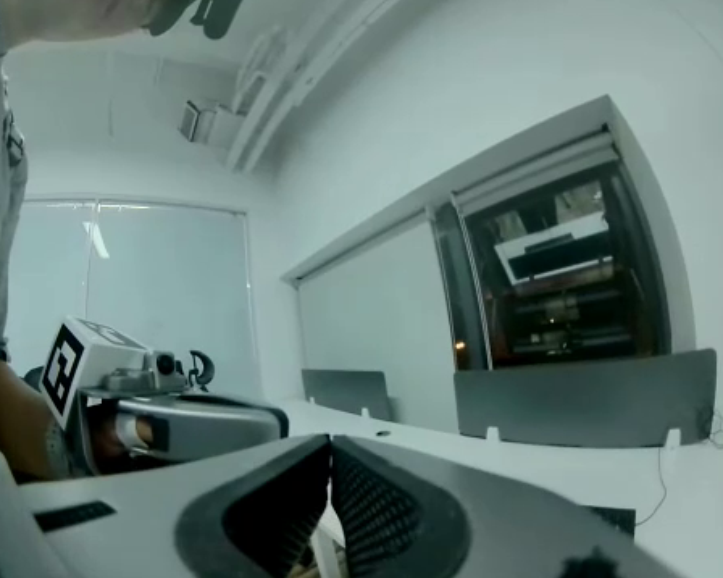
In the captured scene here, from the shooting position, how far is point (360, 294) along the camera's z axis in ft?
4.873

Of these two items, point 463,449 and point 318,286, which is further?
point 318,286

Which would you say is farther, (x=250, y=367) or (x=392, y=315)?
(x=250, y=367)

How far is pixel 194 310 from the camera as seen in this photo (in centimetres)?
148.3

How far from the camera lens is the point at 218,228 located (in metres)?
1.739

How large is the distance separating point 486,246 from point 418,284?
1.193 ft

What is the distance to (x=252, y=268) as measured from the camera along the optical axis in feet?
6.045

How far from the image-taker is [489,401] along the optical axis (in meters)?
0.727

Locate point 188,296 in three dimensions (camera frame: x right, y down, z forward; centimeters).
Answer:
(-122.5, 3.2, 147.4)

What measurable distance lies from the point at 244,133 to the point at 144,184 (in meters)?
0.877

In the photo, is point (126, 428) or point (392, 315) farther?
point (392, 315)

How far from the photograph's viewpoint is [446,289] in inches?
43.53

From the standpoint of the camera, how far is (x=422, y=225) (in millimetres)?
1214

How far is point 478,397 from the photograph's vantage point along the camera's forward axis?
75.7cm

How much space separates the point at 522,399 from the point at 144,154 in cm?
278.4

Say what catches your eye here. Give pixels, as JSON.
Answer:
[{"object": "keyboard", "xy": [614, 517]}]

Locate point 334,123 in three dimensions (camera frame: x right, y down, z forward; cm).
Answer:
(-16.1, -115.2, 153.0)

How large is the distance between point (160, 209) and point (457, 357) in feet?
7.171
